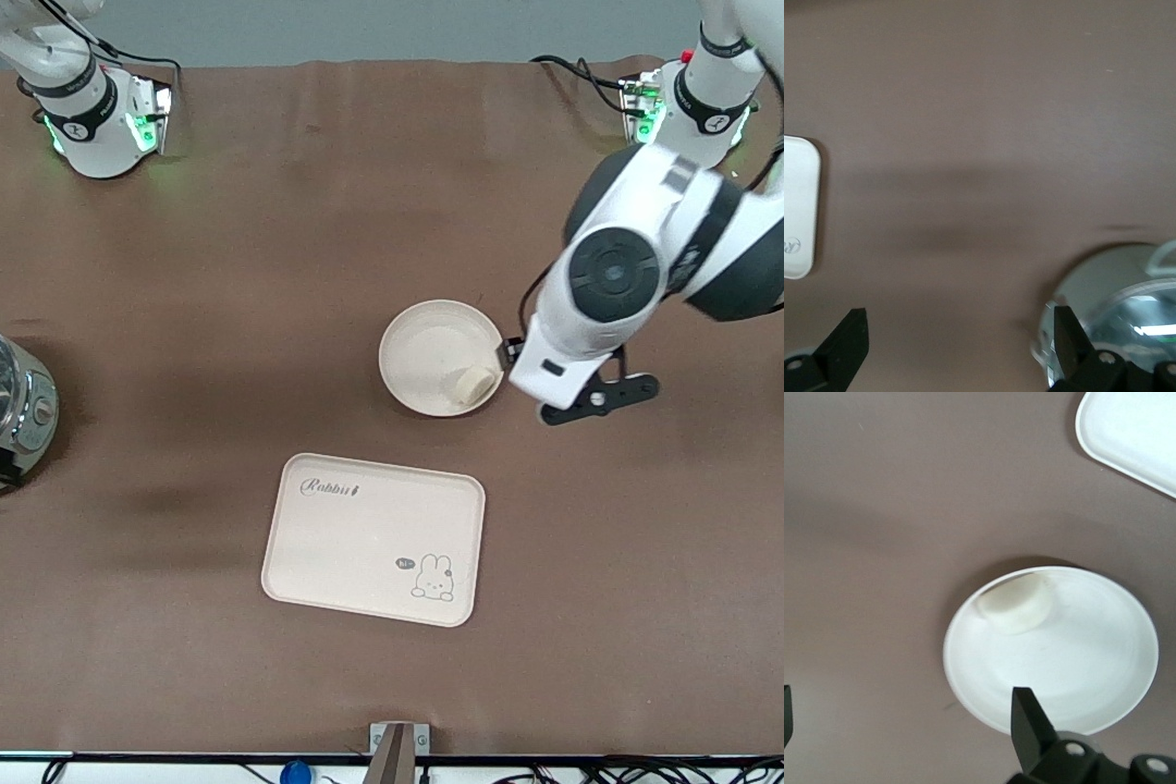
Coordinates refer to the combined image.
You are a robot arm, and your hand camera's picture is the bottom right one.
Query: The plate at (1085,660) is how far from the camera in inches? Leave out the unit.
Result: 15.0
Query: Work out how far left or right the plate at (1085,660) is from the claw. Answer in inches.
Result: 6.9 to the right
